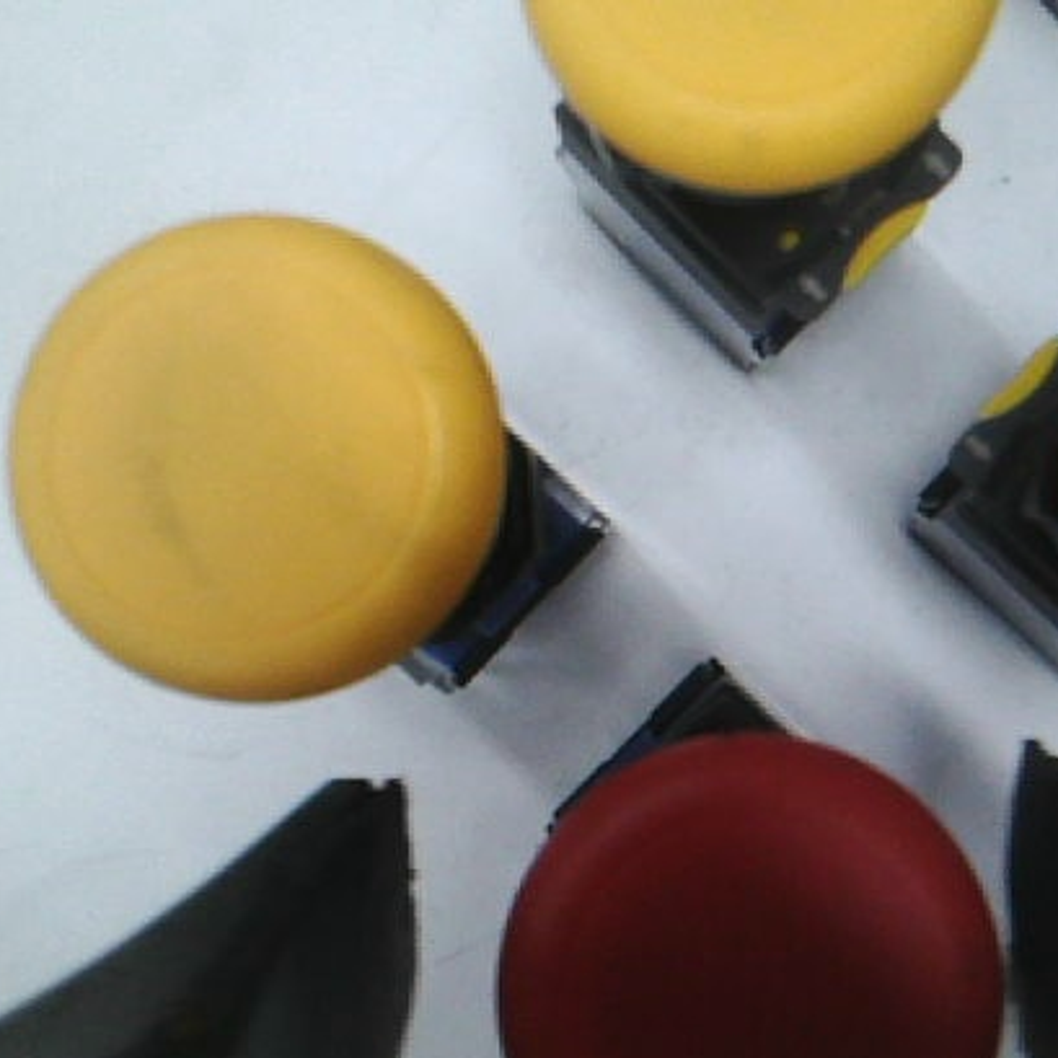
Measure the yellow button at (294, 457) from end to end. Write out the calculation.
True size ≈ 3.7 cm
Opposite edges: (11, 457), (503, 457)
Size in pixels = 503 − 11 = 492 px
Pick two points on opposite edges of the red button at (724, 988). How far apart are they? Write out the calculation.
True size ≈ 3.8 cm
Opposite edges: (500, 988), (1002, 988)
Size in pixels = 1002 − 500 = 502 px
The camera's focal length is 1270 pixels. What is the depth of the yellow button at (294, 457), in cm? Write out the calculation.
Depth = focal length × true size ÷ size in pixels = 1270 × 3.7 ÷ 492 = 9.6 cm
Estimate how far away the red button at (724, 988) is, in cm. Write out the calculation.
Depth = focal length × true size ÷ size in pixels = 1270 × 3.8 ÷ 502 = 9.6 cm
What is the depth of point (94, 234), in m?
0.172
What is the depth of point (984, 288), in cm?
17.0
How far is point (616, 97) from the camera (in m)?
0.097
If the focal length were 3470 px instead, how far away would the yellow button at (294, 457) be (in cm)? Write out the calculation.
Depth = focal length × true size ÷ size in pixels = 3470 × 3.7 ÷ 492 = 26.1 cm
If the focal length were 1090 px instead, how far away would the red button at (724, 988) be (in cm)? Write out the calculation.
Depth = focal length × true size ÷ size in pixels = 1090 × 3.8 ÷ 502 = 8.3 cm
